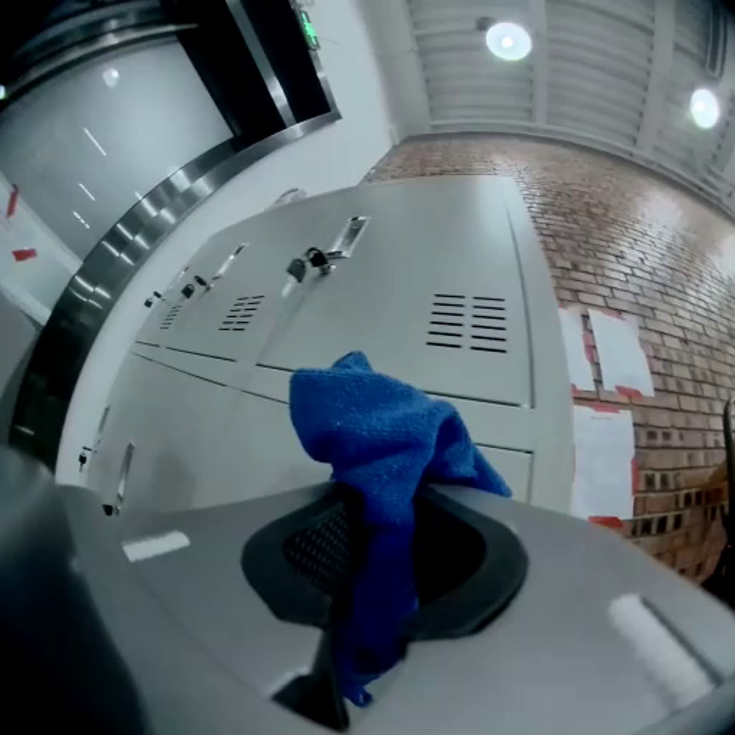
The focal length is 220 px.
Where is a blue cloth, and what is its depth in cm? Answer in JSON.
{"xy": [385, 437], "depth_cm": 7.7}
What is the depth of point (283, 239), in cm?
34.5
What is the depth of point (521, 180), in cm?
124.2
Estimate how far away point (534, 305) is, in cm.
17.2
